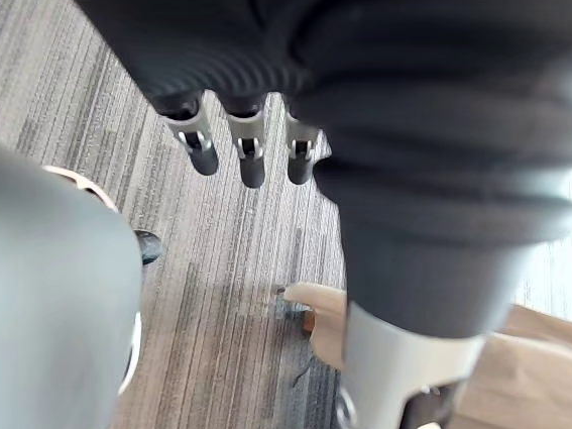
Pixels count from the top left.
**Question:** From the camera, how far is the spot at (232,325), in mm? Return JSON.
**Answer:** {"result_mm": 578}

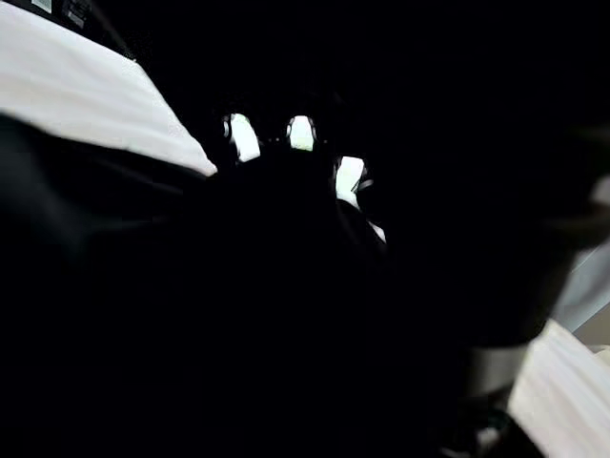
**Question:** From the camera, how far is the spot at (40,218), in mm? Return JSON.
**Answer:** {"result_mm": 126}

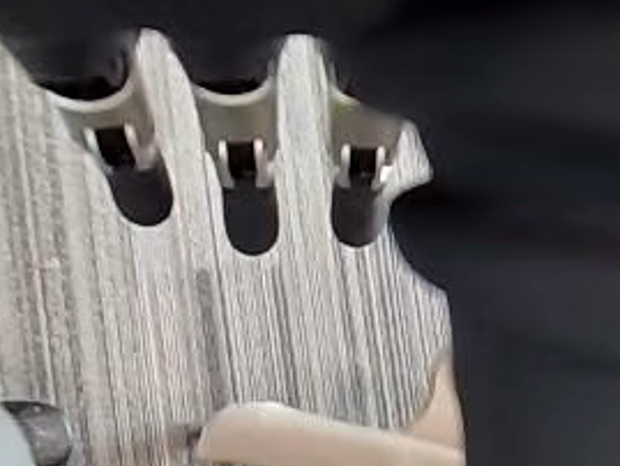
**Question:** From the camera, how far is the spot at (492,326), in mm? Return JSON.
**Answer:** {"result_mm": 61}

